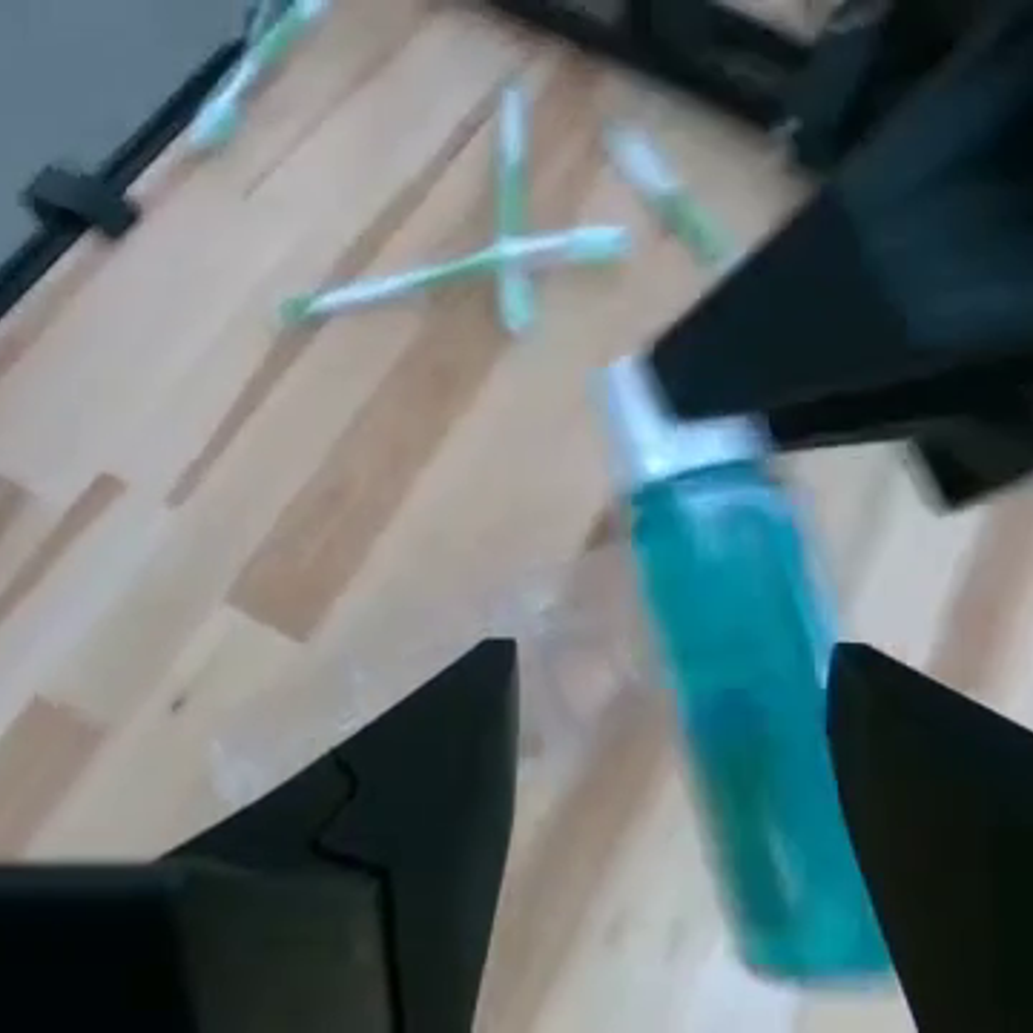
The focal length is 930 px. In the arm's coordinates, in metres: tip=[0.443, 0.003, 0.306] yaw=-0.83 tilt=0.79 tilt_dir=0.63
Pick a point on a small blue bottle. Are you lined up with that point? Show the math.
Small blue bottle: pixel (736, 601)
Where the gripper would land if lowered vertically: (528, 864)
Error right in the picture ≈ 0.011 m
Error up in the picture ≈ 0.013 m
Picture right, in the arm's axes = (cos(yaw), sin(yaw)) = (cos(-0.83), sin(-0.83)) = (0.675, -0.738)
Picture up, in the arm's axes = (-sin(yaw), cos(yaw)) = (0.738, 0.675)
Move = error right × picture right + error up × picture up = 0.011 × (0.675, -0.738) + 0.013 × (0.738, 0.675) = (0.017, 0.001) m
Goal = tip + move = (0.443, 0.003) + (0.017, 0.001) = (0.460, 0.004) m
Distance to move = √(0.017² + 0.001²) = 0.017 m
Lined up (within 0.02 m)? 0.017 < 0.02, so yes
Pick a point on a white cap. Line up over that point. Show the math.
White cap: pixel (664, 446)
Where the gripper would land if lowered vertically: (528, 864)
Error right in the picture ≈ 0.002 m
Error up in the picture ≈ 0.035 m
Picture right, in the arm's axes = (cos(yaw), sin(yaw)) = (cos(-0.83), sin(-0.83)) = (0.675, -0.738)
Picture up, in the arm's axes = (-sin(yaw), cos(yaw)) = (0.738, 0.675)
Move = error right × picture right + error up × picture up = 0.002 × (0.675, -0.738) + 0.035 × (0.738, 0.675) = (0.027, 0.022) m
Goal = tip + move = (0.443, 0.003) + (0.027, 0.022) = (0.470, 0.025) m
Distance to move = √(0.027² + 0.022²) = 0.035 m
Lined up to begin with (within 0.02 m)? 0.035 ≥ 0.02, so no
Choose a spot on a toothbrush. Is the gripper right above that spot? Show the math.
Toothbrush: pixel (589, 245)
Where the gripper would land if lowered vertically: (528, 864)
Error right in the picture ≈ 0.025 m
Error up in the picture ≈ 0.322 m
Picture right, in the arm's axes = (cos(yaw), sin(yaw)) = (cos(-0.83), sin(-0.83)) = (0.675, -0.738)
Picture up, in the arm's axes = (-sin(yaw), cos(yaw)) = (0.738, 0.675)
Move = error right × picture right + error up × picture up = 0.025 × (0.675, -0.738) + 0.322 × (0.738, 0.675) = (0.255, 0.199) m
Goal = tip + move = (0.443, 0.003) + (0.255, 0.199) = (0.698, 0.202) m
Distance to move = √(0.255² + 0.199²) = 0.323 m
Lined up (within 0.02 m)? 0.323 ≥ 0.02, so no
